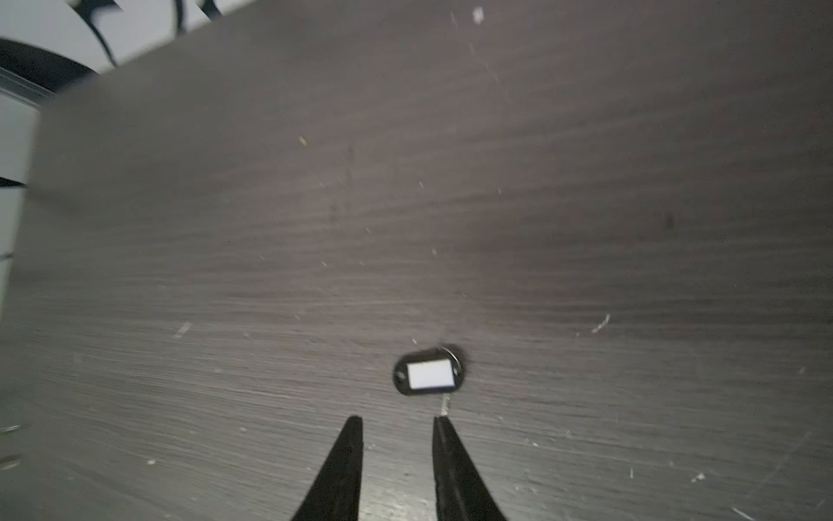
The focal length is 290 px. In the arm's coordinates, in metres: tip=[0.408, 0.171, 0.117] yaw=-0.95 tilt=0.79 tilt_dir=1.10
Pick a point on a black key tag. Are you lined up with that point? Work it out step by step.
Black key tag: at (426, 371)
Spot straight below the gripper: (457, 384)
Offset right in the image ≈ -0.019 m
Offset up in the image ≈ 0.006 m
Image right, in the arm's axes = (cos(yaw), sin(yaw)) = (cos(-0.95), sin(-0.95)) = (0.582, -0.813)
Image up, in the arm's axes = (-sin(yaw), cos(yaw)) = (0.813, 0.582)
Move = offset right × image right + offset up × image up = -0.019 × (0.582, -0.813) + 0.006 × (0.813, 0.582) = (-0.006, 0.019) m
New position = tip + move = (0.408, 0.171) + (-0.006, 0.019) = (0.402, 0.190) m
Length of the move = √((-0.006)² + 0.019²) = 0.01992 m
Lined up (within 0.02 m)? 0.01992 < 0.02, so yes
